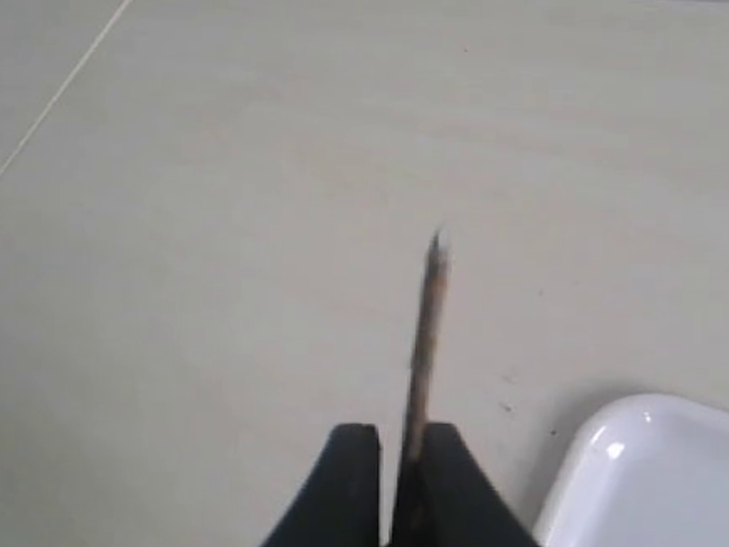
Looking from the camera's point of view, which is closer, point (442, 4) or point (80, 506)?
point (80, 506)

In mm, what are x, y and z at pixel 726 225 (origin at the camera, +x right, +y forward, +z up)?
(151, 340, 20)

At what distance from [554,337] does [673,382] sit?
0.052 meters

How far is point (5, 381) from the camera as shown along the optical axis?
497 mm

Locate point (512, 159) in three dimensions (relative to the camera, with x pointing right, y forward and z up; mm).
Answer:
(74, 408, 57)

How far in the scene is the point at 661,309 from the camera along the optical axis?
13.18 inches

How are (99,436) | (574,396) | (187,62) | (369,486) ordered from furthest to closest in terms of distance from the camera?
(187,62)
(99,436)
(574,396)
(369,486)

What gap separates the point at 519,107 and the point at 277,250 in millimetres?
150

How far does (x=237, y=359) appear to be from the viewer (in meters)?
0.424

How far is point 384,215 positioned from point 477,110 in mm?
76

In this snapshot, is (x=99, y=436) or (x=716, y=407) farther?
(x=99, y=436)

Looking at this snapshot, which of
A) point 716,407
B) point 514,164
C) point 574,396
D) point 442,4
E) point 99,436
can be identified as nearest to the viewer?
point 716,407

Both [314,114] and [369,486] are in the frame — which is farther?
[314,114]

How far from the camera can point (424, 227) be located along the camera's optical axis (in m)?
0.412

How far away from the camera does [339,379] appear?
0.390m

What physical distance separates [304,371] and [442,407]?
0.078 m

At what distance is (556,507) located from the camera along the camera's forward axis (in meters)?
0.304

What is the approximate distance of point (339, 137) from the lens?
473mm

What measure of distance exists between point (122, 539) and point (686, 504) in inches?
10.18

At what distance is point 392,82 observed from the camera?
475mm

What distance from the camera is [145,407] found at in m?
0.437

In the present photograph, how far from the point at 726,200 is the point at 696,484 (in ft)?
0.403

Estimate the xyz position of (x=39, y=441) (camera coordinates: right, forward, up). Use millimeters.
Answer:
(-178, 461, -92)
